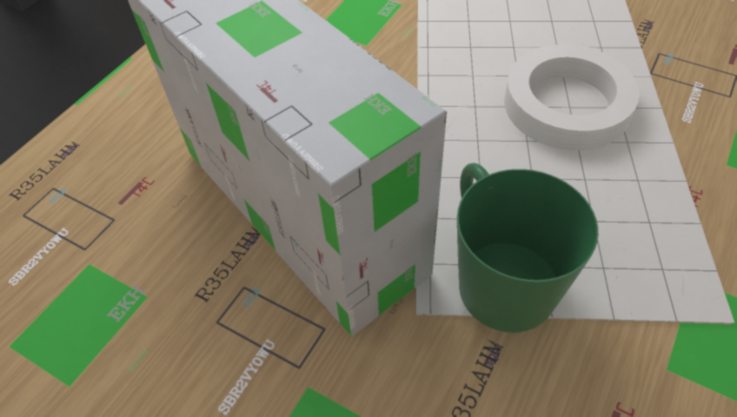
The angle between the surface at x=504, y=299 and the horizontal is 85°.
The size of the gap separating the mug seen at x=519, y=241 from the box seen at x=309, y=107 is 12 millimetres.
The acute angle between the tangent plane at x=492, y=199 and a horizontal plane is 85°.
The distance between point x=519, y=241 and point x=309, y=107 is 210 millimetres.
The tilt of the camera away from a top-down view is 37°.
